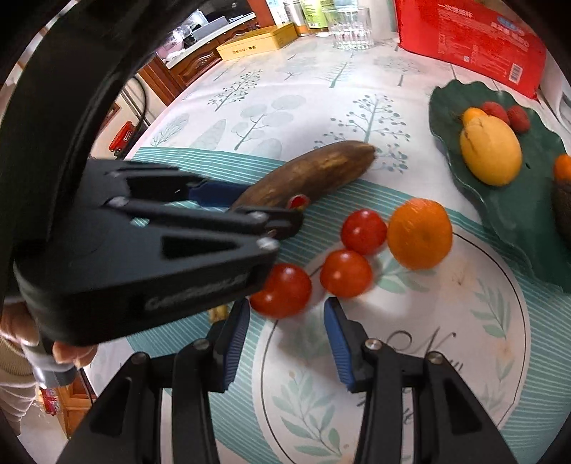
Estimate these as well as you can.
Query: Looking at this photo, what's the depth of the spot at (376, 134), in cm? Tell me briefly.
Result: The spot at (376, 134) lies at roughly 16.4 cm from the camera.
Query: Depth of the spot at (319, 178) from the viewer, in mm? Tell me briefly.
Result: The range from the camera to the spot at (319, 178) is 134 mm.
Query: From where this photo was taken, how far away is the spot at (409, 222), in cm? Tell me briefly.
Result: The spot at (409, 222) has a depth from the camera of 10.0 cm.
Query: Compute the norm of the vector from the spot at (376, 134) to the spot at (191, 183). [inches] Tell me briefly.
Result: The straight-line distance between the spot at (376, 134) and the spot at (191, 183) is 6.2 in.
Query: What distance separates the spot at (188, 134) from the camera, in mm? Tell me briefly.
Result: From where the picture was taken, the spot at (188, 134) is about 264 mm away.
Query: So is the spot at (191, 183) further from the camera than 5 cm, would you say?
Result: yes
